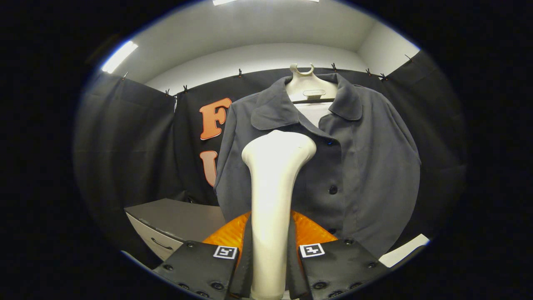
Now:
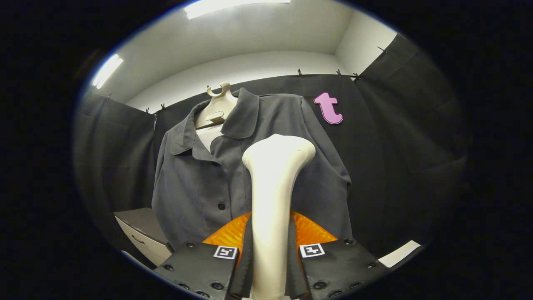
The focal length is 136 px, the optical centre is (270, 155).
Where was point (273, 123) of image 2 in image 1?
[373, 112]
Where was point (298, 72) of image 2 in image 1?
[331, 66]
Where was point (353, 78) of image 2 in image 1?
[380, 78]
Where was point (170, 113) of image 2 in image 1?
[194, 95]
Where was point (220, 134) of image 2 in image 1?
[329, 112]
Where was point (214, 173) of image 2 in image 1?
[329, 153]
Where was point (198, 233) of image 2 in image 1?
hidden
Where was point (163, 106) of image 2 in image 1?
[185, 87]
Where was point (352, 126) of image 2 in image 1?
hidden
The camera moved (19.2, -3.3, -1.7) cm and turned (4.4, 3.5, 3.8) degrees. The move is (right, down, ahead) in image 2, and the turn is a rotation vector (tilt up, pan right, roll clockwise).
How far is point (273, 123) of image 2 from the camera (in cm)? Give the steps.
Same point in image 1: (373, 112)
Lens distortion: too large to triangulate
Depth by eye ≈ 25.3 cm
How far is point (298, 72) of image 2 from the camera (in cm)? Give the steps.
Same point in image 1: (331, 66)
Lens distortion: too large to triangulate
Depth by eye ≈ 96.2 cm
